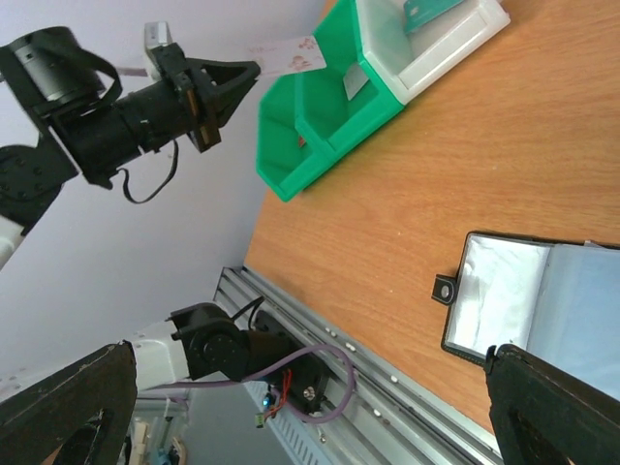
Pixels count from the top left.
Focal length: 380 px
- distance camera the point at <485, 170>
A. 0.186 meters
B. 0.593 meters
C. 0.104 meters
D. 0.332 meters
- D
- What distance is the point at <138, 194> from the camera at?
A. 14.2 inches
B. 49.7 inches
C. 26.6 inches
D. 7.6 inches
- C
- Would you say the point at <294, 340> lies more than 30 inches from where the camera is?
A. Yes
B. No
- B
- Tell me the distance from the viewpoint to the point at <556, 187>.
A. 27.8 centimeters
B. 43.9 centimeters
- A
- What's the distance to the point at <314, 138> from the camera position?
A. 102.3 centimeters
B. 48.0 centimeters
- B
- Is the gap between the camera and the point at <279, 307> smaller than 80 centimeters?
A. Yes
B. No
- A
